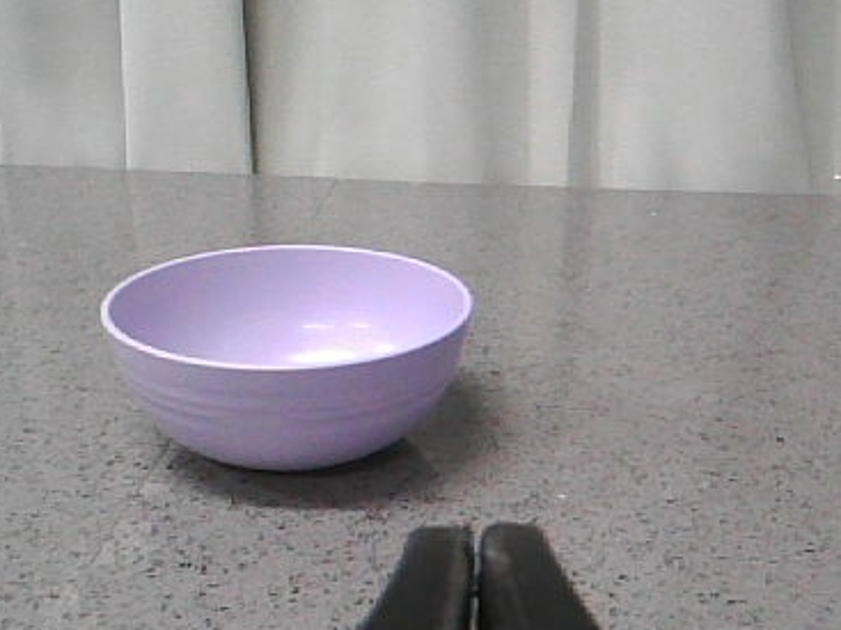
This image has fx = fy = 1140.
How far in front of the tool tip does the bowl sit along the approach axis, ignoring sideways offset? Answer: The forward offset of the bowl from the gripper's fingertips along the gripper's pointing direction is 339 mm.
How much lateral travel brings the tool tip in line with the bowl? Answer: The lateral offset of the bowl from the gripper fingertips is 41 mm left.
